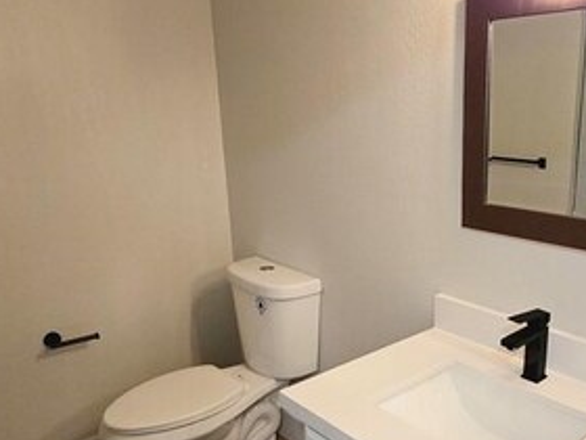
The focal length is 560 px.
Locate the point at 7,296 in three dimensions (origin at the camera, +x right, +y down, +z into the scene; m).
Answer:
(-0.95, 0.28, 2.18)

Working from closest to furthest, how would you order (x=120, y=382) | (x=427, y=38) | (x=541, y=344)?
(x=541, y=344) → (x=427, y=38) → (x=120, y=382)

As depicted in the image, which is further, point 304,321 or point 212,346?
point 212,346

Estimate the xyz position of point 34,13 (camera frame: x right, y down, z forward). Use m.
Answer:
(-0.80, -0.66, 2.12)

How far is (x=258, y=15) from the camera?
2.15 meters

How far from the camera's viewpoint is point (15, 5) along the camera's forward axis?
6.86 feet

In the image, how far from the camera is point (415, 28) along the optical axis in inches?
59.5

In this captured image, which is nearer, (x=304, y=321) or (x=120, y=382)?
(x=304, y=321)

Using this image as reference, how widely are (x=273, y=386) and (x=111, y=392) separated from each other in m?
0.71

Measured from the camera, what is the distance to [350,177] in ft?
5.99

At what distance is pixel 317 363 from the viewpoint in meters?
2.13

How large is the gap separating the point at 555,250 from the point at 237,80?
1.49 metres

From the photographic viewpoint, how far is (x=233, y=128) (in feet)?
7.93

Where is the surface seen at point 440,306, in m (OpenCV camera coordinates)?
(0.43, 0.25, 1.53)

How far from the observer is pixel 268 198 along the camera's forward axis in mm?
2283

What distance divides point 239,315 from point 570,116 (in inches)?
57.7

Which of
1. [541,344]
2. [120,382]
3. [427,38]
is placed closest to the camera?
[541,344]

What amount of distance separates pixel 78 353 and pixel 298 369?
0.85m

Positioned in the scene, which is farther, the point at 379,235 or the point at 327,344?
the point at 327,344

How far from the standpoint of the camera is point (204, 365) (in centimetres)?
243

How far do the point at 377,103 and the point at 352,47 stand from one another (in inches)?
7.7

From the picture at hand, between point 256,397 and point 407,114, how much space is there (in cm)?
117

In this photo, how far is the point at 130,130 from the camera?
91.3 inches
